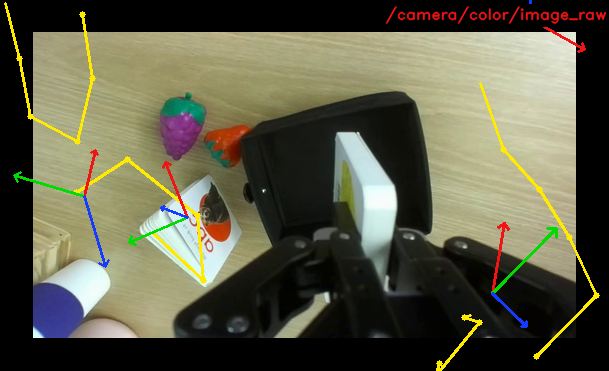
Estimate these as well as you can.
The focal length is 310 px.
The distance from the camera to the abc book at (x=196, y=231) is 32.7 centimeters.
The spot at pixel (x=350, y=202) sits 15.8 centimeters from the camera.
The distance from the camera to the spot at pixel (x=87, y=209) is 43.6 centimeters.
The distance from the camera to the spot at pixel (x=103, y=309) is 50.9 centimeters.
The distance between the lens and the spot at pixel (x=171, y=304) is 48.9 centimeters.
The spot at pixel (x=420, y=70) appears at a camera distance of 31.5 centimeters.
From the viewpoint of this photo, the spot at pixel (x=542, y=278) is 10.0 centimeters away.
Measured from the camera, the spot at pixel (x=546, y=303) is 9.4 centimeters away.
